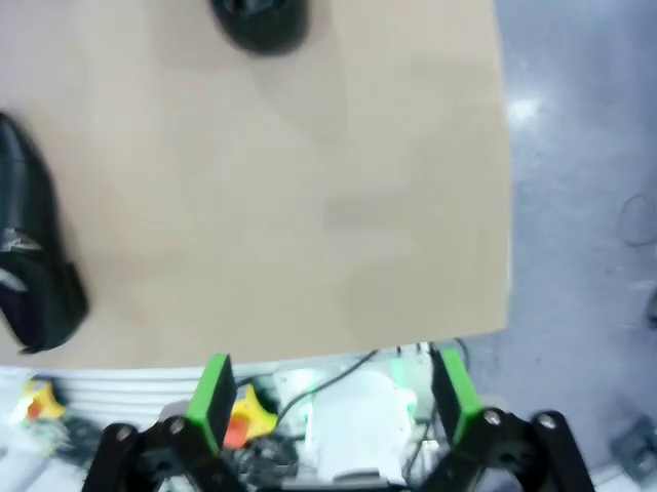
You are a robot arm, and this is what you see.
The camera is 0.317 m above the tabletop.
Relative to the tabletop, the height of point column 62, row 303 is 0.046 m.
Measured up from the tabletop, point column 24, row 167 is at 0.028 m.
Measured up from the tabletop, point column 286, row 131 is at 0.000 m.
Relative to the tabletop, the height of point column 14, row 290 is 0.083 m.
